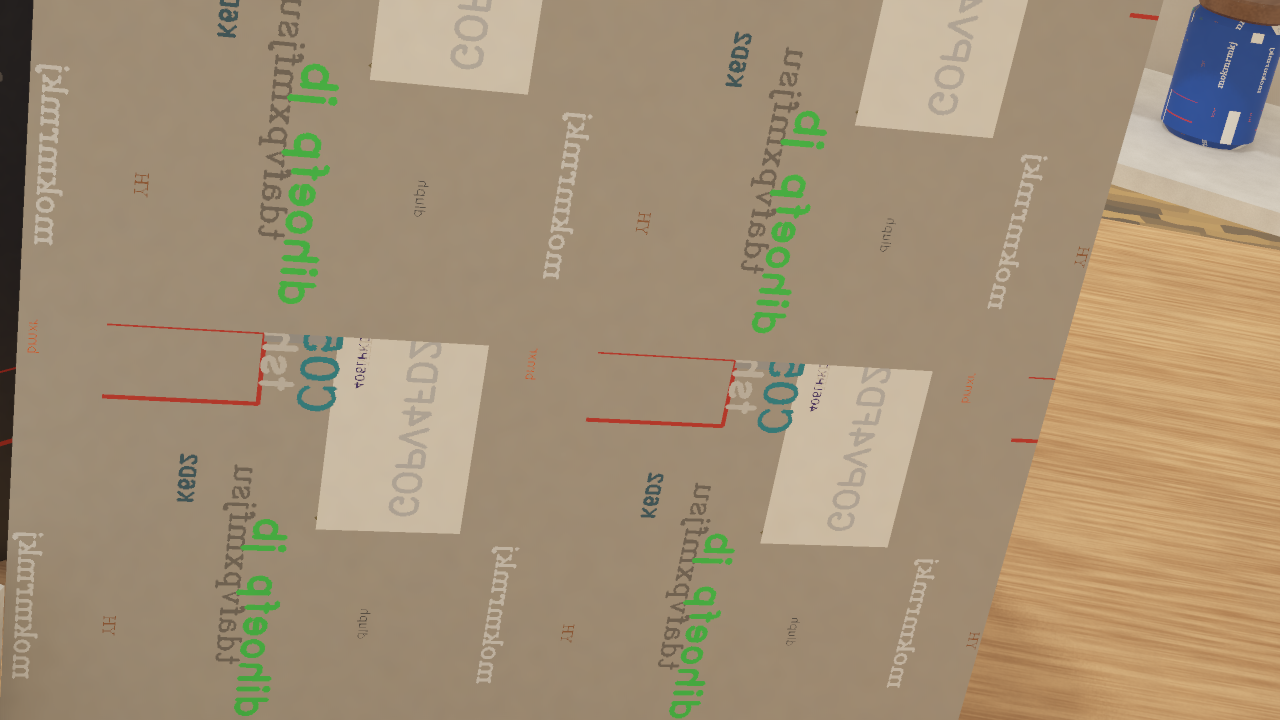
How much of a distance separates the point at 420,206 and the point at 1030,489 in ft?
0.96

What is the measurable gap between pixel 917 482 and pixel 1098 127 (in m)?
0.06

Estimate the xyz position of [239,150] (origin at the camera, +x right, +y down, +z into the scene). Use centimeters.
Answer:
(-5.2, -2.7, 26.0)

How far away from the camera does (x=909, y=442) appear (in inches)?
11.99

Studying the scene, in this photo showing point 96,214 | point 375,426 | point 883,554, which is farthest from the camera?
point 883,554

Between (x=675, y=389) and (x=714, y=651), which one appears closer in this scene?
(x=675, y=389)

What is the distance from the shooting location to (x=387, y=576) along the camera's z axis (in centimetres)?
29.4

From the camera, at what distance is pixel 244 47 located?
0.835ft

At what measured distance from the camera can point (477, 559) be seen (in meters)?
0.30

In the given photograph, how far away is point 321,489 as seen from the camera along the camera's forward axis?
285 mm

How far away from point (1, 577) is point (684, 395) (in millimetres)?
182

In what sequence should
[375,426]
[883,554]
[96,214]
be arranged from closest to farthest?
[96,214], [375,426], [883,554]

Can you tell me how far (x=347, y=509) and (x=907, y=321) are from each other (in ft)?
0.28

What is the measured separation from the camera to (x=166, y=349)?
0.27 m

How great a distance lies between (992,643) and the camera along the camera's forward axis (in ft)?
1.48

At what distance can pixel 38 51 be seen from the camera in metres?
0.25

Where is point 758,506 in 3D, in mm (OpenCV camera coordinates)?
(18, 22, 303)

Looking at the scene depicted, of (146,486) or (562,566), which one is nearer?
(146,486)

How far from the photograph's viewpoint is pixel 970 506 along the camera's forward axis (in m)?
0.31

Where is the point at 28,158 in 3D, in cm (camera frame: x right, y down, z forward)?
(-7.7, -2.5, 25.5)

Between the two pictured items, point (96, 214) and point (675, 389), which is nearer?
point (96, 214)

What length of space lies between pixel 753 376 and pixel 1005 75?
0.06 meters

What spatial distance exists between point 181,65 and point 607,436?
0.08 meters
